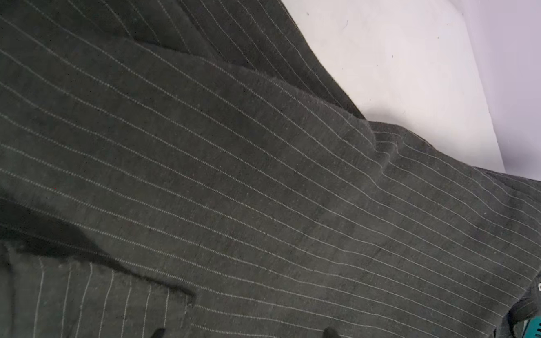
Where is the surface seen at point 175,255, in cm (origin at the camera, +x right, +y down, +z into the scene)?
(-5.8, 4.9, 15.9)

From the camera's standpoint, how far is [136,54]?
144mm

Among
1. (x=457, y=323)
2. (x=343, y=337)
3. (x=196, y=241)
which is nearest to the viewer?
(x=196, y=241)

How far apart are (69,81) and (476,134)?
44.5 centimetres

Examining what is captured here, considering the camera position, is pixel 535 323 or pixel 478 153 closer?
pixel 478 153

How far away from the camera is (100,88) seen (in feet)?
0.447

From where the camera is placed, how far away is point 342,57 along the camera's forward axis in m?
0.247

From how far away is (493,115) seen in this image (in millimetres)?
426

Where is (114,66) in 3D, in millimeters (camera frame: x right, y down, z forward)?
(-81, -49, 139)

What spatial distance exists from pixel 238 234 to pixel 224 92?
0.274 feet

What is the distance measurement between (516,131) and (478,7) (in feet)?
0.577

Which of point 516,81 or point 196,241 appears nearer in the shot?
point 196,241

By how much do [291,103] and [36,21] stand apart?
0.140 meters

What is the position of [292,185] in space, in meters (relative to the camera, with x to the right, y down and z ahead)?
(0.014, 0.011, 0.193)

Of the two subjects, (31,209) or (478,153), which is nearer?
(31,209)

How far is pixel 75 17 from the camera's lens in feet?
0.437

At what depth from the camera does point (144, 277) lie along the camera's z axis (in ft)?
0.500

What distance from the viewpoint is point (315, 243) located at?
0.690 feet

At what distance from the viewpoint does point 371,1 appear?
0.264 meters

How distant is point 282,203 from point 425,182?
0.515 feet

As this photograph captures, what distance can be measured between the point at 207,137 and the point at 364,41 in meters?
0.179

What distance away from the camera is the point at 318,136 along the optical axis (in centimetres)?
20.1

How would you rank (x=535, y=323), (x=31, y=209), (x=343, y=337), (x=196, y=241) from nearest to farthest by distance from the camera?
(x=31, y=209), (x=196, y=241), (x=343, y=337), (x=535, y=323)
